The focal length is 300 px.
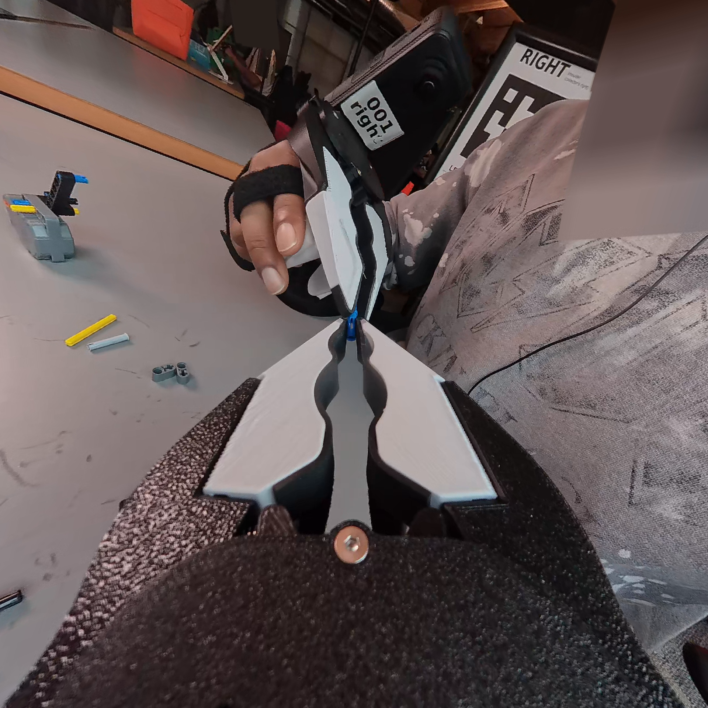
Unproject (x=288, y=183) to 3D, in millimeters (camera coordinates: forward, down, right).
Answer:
(168, -97, -37)

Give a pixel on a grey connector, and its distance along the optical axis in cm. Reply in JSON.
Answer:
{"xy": [171, 373], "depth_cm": 21.4}

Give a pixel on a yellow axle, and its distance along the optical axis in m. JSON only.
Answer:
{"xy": [90, 330], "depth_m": 0.212}

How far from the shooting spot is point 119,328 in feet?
0.748

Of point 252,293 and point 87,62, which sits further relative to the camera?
point 87,62

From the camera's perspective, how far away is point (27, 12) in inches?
29.95

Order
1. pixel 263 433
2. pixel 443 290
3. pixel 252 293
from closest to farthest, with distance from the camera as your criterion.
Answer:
pixel 263 433, pixel 443 290, pixel 252 293

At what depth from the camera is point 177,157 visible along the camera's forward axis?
0.536m

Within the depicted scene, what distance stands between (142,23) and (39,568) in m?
2.924

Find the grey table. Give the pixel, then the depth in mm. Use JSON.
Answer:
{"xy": [160, 291], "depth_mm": 278}

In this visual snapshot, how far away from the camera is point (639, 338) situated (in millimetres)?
171

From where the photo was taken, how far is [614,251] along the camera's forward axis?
0.625 ft

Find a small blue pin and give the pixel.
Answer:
(350, 330)

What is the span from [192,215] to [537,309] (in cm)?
43.8

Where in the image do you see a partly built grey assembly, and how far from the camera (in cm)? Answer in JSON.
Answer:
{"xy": [42, 226], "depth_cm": 23.0}

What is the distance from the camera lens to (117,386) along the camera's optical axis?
19.5cm

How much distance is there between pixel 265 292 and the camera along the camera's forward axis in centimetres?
35.1

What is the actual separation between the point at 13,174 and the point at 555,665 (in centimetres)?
51.9

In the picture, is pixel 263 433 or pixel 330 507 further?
pixel 330 507

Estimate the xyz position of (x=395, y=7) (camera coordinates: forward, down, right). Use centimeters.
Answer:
(426.6, -497.0, 60.1)

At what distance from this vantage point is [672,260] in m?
0.170

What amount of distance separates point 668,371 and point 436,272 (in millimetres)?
210
